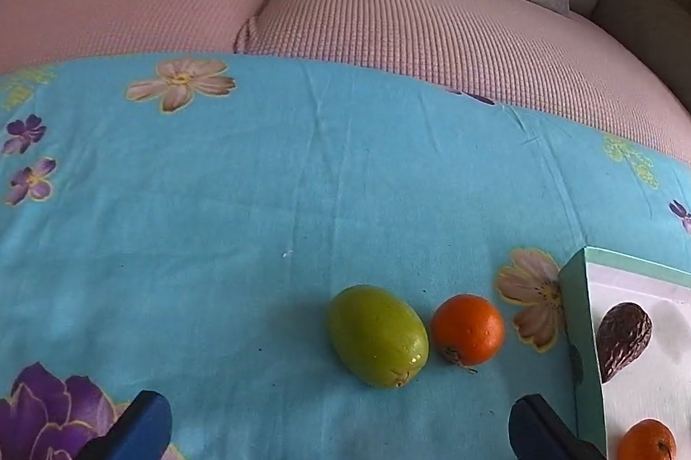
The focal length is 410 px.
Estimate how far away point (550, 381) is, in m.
0.200
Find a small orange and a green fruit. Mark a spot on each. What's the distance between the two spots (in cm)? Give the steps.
Small orange: pixel (467, 330), depth ≈ 18.2 cm
Green fruit: pixel (379, 336), depth ≈ 17.1 cm
Difference across the image ≈ 4.3 cm
Depth difference = 18.2 − 17.1 = 1.1 cm
Distance = √(difference across the image² + depth difference²) = √(4.3² + 1.1²) = 4.4 cm
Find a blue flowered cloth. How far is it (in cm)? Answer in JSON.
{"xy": [91, 234], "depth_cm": 20.6}
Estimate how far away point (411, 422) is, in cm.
18.0
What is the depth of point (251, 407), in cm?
17.4
